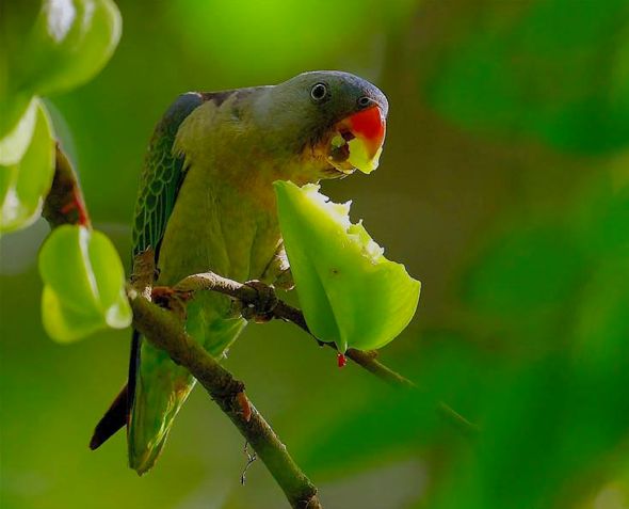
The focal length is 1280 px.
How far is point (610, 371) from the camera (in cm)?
20.8
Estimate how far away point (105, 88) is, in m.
0.38
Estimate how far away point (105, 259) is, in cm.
23.2
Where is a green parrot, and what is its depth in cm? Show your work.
Location: (230, 216)
Edge pixels: (96, 446), (310, 72)
Apparent size = sqrt((310 - 96)^2 + (446 - 72)^2) = 431 px
True size: about 15.5 cm
Depth = focal length * true size / apparent size = 1280 * 15.5 / 431 = 46.0 cm
